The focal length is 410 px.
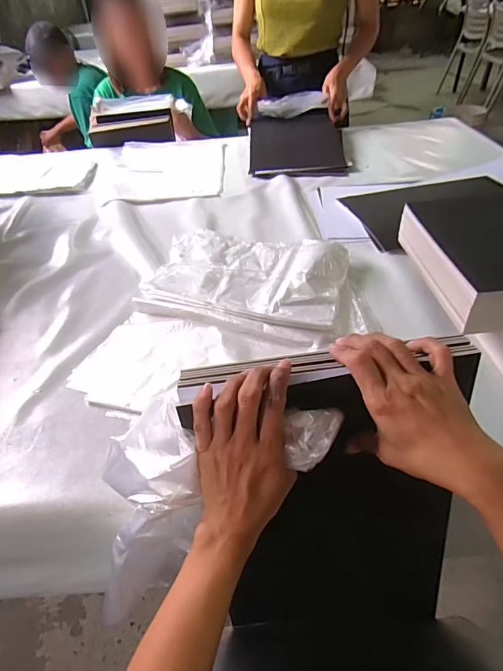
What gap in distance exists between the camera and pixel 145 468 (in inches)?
13.56

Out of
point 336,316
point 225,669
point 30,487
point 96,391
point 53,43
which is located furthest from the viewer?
point 53,43

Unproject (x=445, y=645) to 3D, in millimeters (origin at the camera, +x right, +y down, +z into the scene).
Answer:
(189, 303, 390)

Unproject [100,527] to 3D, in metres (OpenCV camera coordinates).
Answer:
(-0.169, 0.215, 0.434)

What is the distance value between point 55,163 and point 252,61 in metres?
0.681

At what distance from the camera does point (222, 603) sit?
304 mm

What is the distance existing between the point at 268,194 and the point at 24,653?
1.290m

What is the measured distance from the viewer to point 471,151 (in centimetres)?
121.3

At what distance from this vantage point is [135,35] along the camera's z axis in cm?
139.1

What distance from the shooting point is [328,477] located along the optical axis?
0.557m

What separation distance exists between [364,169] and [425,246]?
1.853 ft

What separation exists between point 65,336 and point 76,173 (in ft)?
2.216

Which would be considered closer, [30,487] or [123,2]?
[30,487]

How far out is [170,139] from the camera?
1290 millimetres

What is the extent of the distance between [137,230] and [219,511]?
28.12 inches

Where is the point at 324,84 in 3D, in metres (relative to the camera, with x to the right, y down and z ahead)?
(0.209, -0.727, 1.254)

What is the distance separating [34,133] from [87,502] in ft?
8.131

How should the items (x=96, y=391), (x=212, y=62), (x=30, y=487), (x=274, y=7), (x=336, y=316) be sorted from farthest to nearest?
(x=212, y=62) → (x=274, y=7) → (x=336, y=316) → (x=96, y=391) → (x=30, y=487)

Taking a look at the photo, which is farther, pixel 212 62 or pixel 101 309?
pixel 212 62

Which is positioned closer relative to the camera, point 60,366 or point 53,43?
point 60,366

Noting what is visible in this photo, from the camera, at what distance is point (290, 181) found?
41.04 inches

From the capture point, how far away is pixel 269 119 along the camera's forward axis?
1.286 metres

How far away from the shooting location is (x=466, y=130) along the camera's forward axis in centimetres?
124.0
